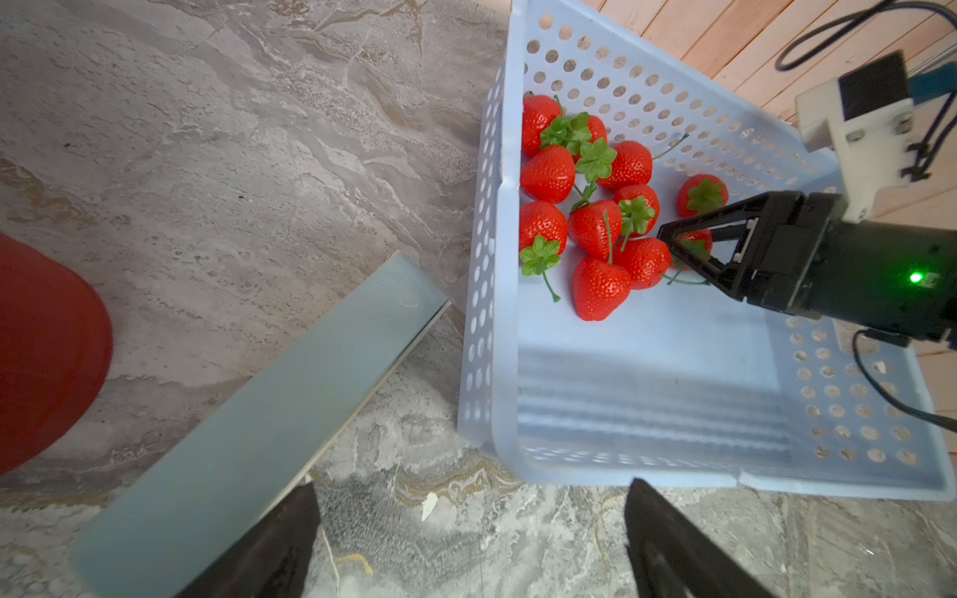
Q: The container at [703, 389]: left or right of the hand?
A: right
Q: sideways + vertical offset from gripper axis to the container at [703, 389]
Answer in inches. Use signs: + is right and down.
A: 7.4, 3.5
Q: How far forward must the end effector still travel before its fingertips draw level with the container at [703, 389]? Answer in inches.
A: 5.9
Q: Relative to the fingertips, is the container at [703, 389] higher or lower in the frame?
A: higher
